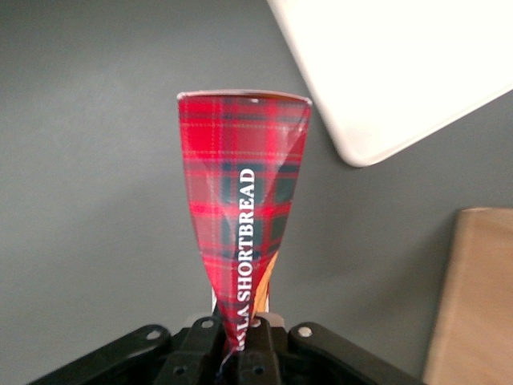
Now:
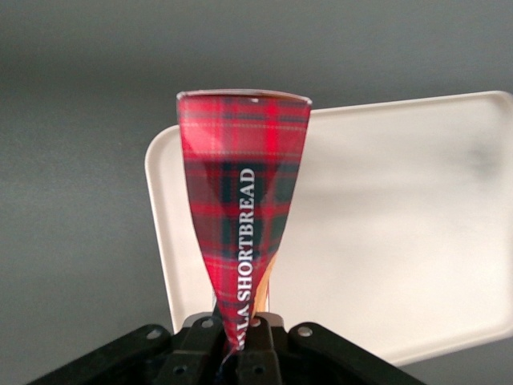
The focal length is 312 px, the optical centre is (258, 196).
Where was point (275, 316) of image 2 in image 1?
moved
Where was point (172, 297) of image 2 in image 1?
[313, 83]
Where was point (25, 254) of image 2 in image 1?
[203, 82]
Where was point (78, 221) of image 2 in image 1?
[229, 44]
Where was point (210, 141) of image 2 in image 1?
moved
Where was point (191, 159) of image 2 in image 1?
moved
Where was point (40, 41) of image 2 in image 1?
out of view
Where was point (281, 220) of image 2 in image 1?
on the gripper
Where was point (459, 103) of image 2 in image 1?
out of view
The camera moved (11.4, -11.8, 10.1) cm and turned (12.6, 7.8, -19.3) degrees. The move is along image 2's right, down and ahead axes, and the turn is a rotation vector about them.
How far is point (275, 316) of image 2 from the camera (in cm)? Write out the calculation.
In image 1: it moved, so can't triangulate
Depth by eye ≈ 12.7 cm
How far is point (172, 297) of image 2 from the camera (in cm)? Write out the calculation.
In image 1: (313, 83)
Lens distortion: small
With the camera's turn undone = (313, 83) rotated by (-12.6, -7.8, 19.3) degrees = (290, 172)
Shift in y = 172 − 297 = -125 px
Pixels from centre = 172 − 196 = -24 px
Depth = (focal length × move down − pixels from centre × move ahead) ÷ shift = (312 × (-11.8) − (-24) × 10.1) ÷ (-125) = (-3681.6 − (-242.4)) ÷ (-125) = -3439.2 ÷ (-125) = 27.5 cm
